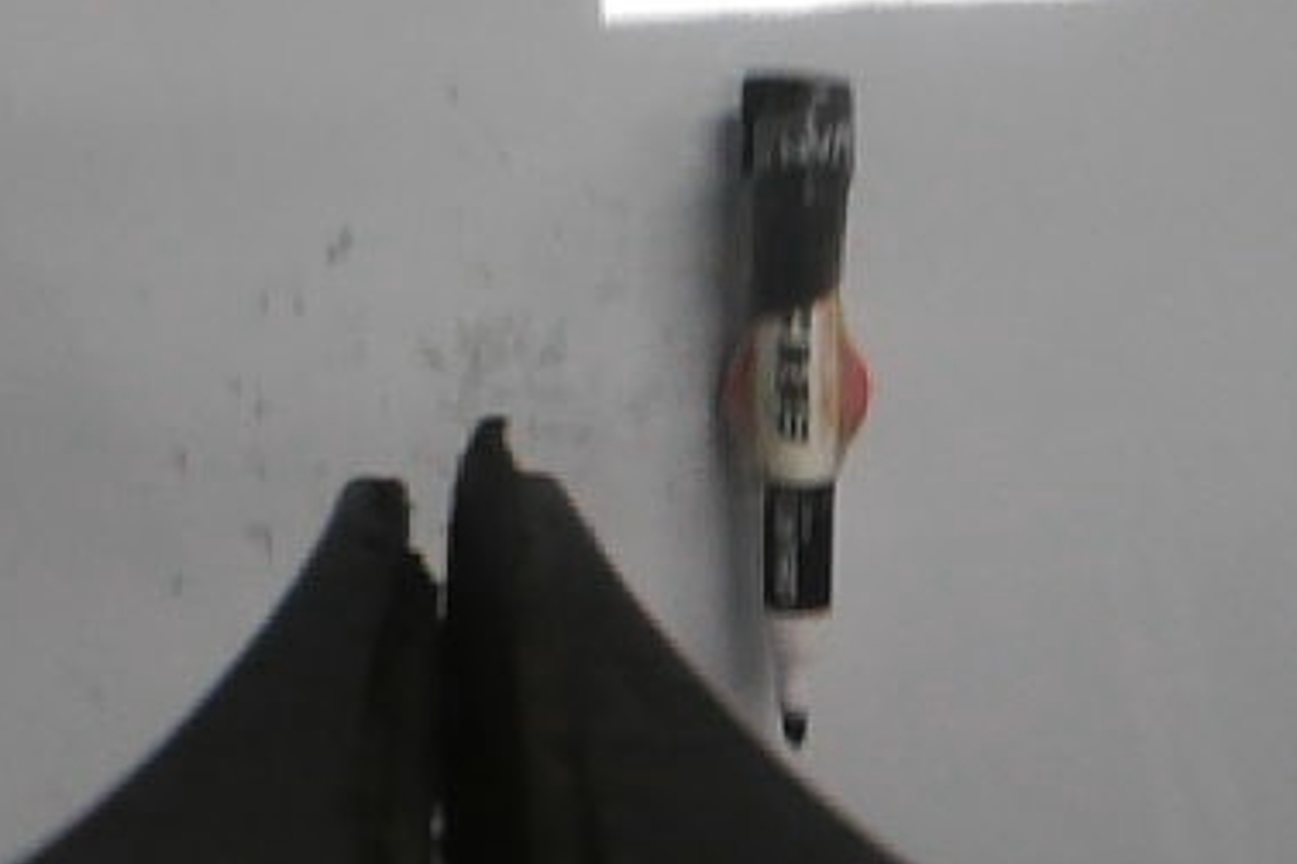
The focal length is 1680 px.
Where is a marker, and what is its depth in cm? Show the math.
Pixel: (796, 383)
Edges: (798, 77), (798, 745)
Apparent size = 745 - 77 = 668 px
Actual size ≈ 13.6 cm
Depth = focal length * actual size / apparent size = 1680 * 13.6 / 668 = 34.2 cm
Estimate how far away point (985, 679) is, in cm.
36.4
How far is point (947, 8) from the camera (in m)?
0.350
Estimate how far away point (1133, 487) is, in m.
0.359
